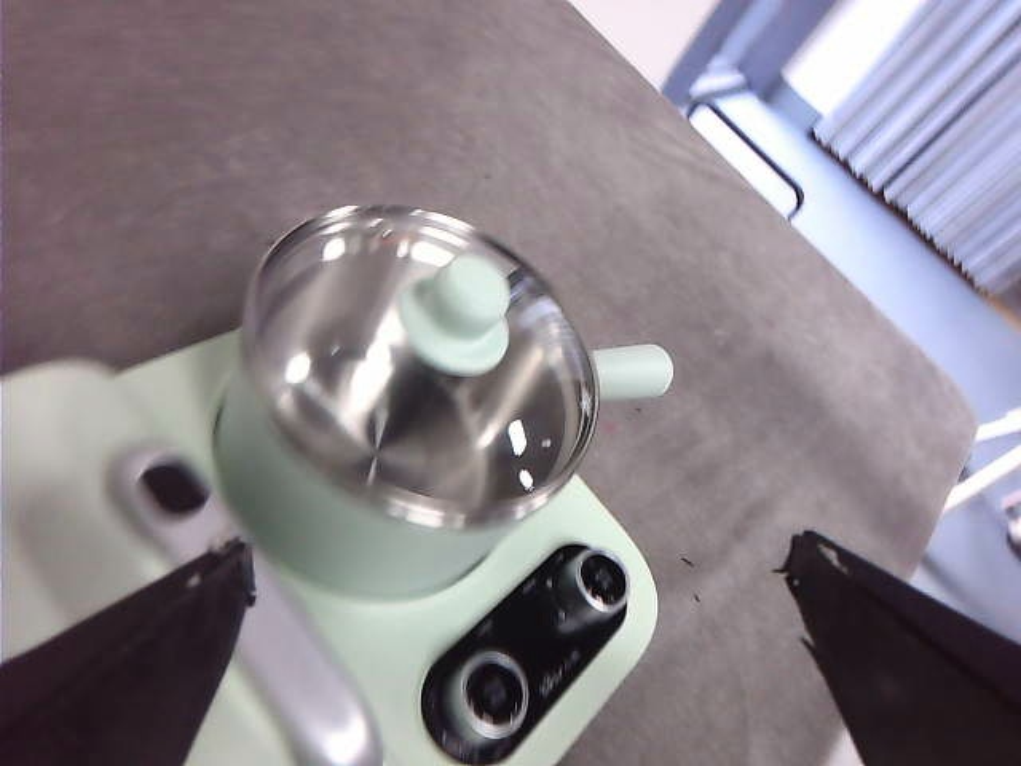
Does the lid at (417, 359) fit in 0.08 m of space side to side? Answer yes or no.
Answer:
No.
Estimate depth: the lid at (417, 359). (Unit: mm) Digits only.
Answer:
295
